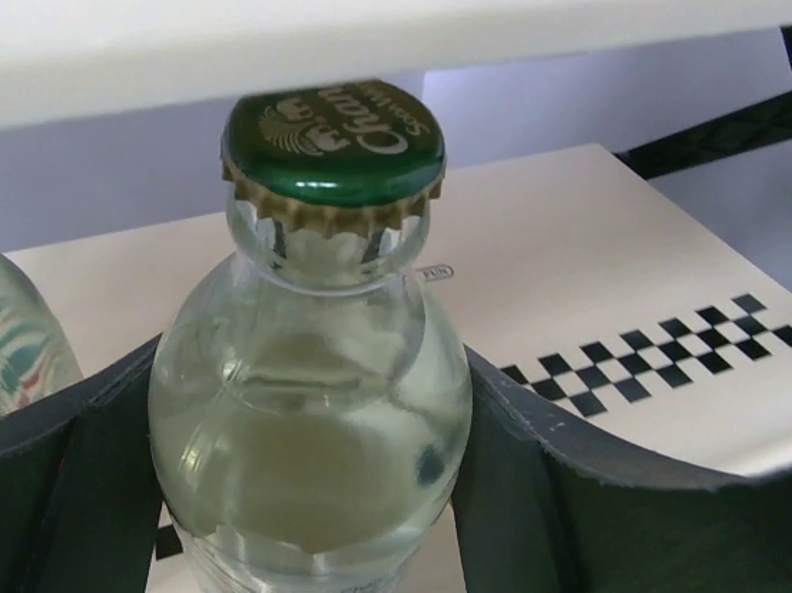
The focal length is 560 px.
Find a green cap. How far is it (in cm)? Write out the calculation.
Location: (360, 145)
Opposite edges: (223, 161), (441, 137)
Span in pixels = √((441 - 223)² + (161 - 137)²) = 219 px
Physical span ≈ 3.1 cm
Distance = focal length × physical span / span in pixels = 560 × 3.1 / 219 = 7.9 cm
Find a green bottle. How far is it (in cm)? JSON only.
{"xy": [308, 398], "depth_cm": 9.3}
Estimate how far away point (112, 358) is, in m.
0.263
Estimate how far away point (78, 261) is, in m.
0.310
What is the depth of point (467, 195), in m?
0.362
